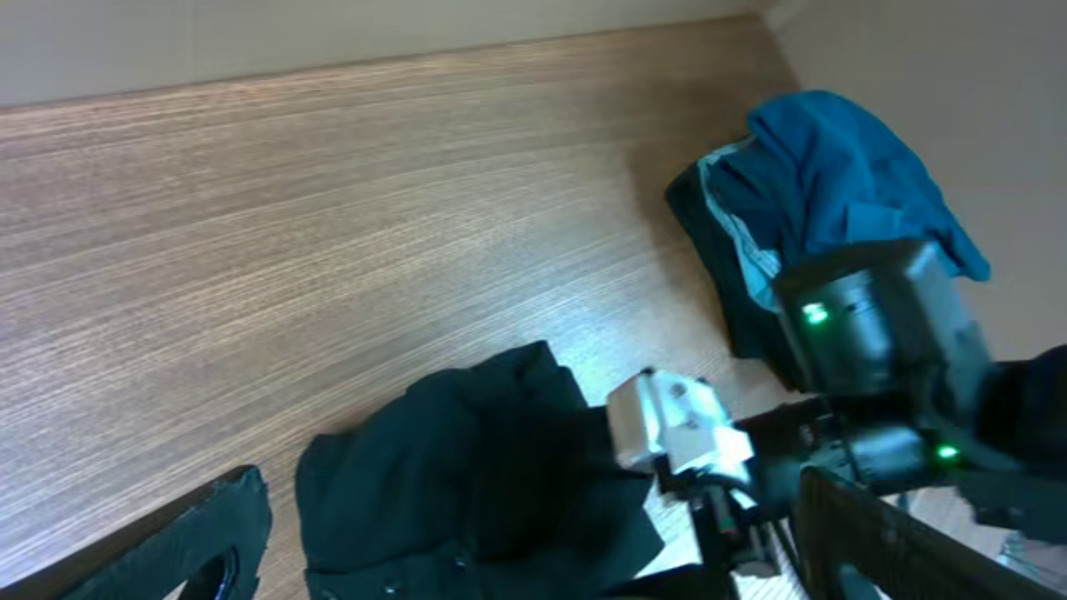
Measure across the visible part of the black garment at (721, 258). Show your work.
True size ≈ 21.3 cm
Endpoints: (684, 172), (765, 360)
Size in pixels = sqrt((765 - 684)^2 + (360 - 172)^2) = 205 px
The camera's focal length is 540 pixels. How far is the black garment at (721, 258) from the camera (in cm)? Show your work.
Distance = focal length * true size / size in pixels = 540 * 21.3 / 205 = 56.1 cm
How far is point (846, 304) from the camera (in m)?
0.237
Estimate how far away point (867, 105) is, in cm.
76.2
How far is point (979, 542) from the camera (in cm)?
66.6
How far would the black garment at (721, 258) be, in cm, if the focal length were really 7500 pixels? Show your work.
Distance = focal length * true size / size in pixels = 7500 * 21.3 / 205 = 779.3 cm
